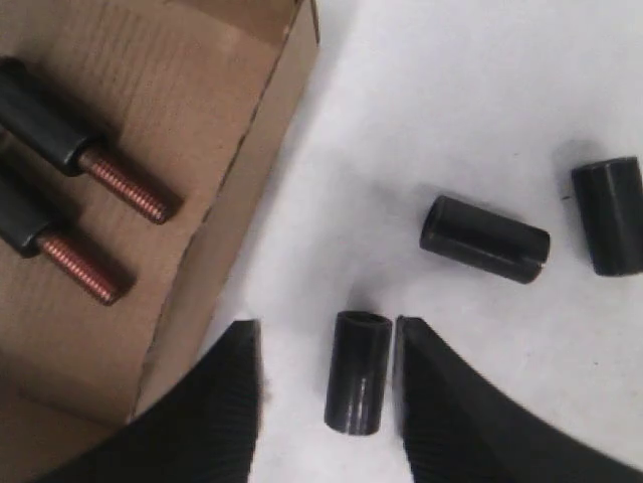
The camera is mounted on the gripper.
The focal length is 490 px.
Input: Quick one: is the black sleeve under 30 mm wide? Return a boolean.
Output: True
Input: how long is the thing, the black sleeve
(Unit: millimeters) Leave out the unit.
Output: 36
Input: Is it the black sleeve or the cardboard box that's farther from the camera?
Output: black sleeve
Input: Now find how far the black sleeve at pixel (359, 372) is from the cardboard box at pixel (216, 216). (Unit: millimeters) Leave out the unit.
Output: 65
